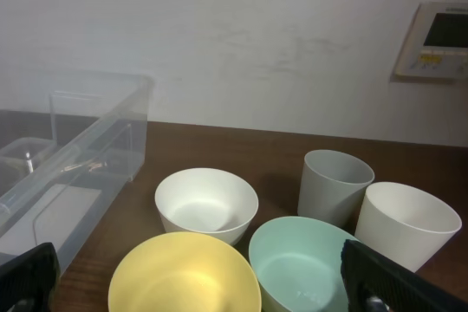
What vertical correction in the tool frame aligns the tool tip with the yellow bowl near (183, 273) in centimetres? 15.2 centimeters down
How much does the wrist need to advance for the fingertips to be even with the yellow bowl near (183, 273) in centimetres? 13.3 centimeters
Given the gripper's current pointing direction, how far ahead of the fingertips is the white bowl near (206, 199) in centimetres? 24.9 centimeters
How much left-right adjustment before the fingers are lined up with the white bowl near (206, 199) in centimetres? 1.6 centimeters right
